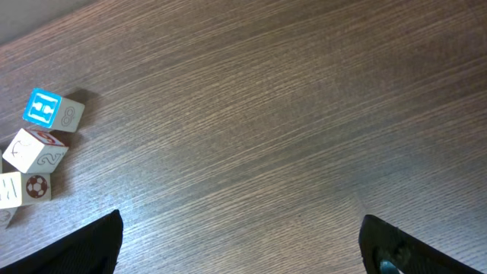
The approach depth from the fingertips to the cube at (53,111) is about 13.2 cm.
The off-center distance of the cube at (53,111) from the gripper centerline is 16.7 cm left.
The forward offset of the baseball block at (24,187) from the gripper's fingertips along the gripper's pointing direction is 10.1 cm.
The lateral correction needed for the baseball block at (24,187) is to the left.
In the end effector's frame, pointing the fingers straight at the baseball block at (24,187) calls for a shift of 18.9 cm left and 5.8 cm down.
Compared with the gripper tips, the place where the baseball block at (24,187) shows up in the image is higher.
